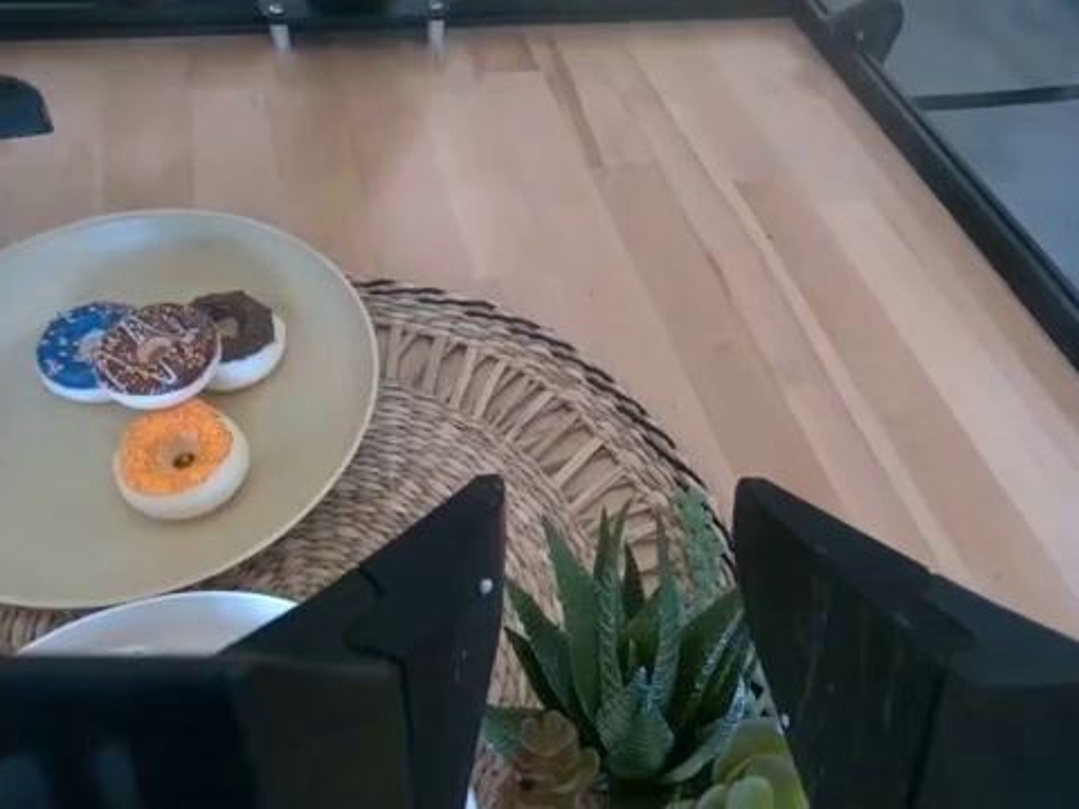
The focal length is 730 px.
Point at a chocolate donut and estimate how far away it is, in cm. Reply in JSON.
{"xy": [160, 351], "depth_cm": 30.1}
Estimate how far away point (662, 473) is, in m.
0.355
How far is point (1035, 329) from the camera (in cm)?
45.1
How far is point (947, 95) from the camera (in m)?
2.220
